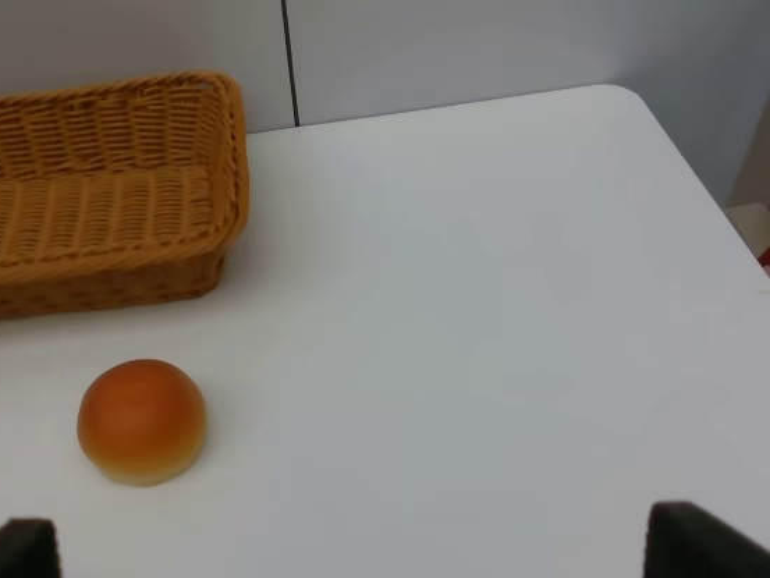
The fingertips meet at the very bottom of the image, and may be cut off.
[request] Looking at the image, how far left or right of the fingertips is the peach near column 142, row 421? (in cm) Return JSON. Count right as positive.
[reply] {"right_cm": -9.4}
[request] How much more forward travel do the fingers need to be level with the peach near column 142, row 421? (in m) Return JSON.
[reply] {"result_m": 0.276}
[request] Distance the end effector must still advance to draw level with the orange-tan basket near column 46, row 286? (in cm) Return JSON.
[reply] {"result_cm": 38.5}
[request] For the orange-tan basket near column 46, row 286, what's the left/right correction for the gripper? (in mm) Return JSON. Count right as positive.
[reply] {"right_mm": -170}
